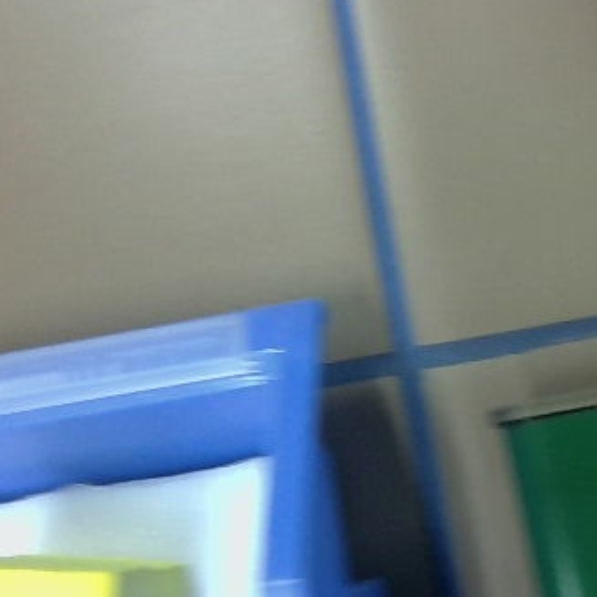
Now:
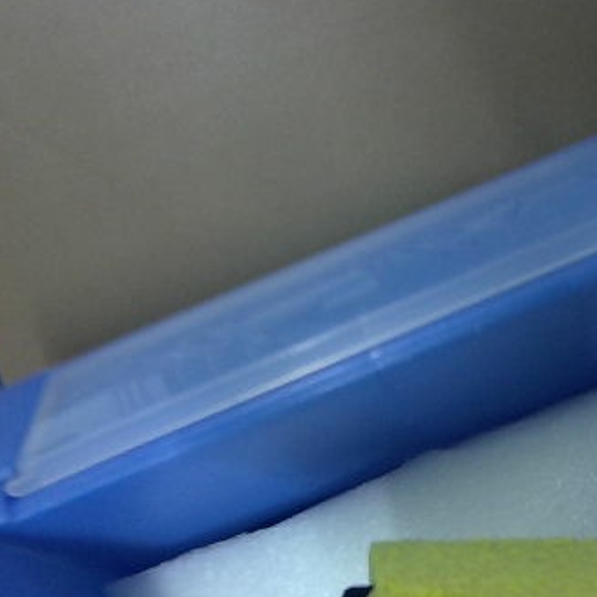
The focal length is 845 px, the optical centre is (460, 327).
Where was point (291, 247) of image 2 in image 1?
[59, 332]
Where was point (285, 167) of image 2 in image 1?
[71, 279]
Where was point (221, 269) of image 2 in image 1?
[11, 337]
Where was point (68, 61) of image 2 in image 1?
out of view
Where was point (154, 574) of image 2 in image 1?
out of view
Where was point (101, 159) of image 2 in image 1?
out of view
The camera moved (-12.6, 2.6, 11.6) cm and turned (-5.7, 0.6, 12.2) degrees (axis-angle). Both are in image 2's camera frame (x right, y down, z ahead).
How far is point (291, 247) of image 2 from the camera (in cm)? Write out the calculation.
Same point in image 1: (59, 332)
Lens distortion: small
With the camera's turn undone = (59, 332) rotated by (5.7, -0.6, -12.2) degrees = (50, 334)
Disparity in x = 50 - 291 = -241 px
Pixels from centre = 50 - 460 = -410 px
Depth = (focal length * move right - pixels from centre * move ahead) / disparity = (845 * (-12.6) - (-410) * 11.6) / (-241) = (-10647 - (-4756)) / (-241) = -5891 / (-241) = 24.4 cm
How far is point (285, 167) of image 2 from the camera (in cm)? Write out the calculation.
Same point in image 1: (71, 279)
Lens distortion: small
With the camera's turn undone = (71, 279) rotated by (5.7, -0.6, -12.2) degrees = (48, 280)
Disparity in x = 48 - 285 = -237 px
Pixels from centre = 48 - 460 = -412 px
Depth = (focal length * move right - pixels from centre * move ahead) / disparity = (845 * (-12.6) - (-412) * 11.6) / (-237) = (-10647 - (-4779.2)) / (-237) = -5867.8 / (-237) = 24.8 cm
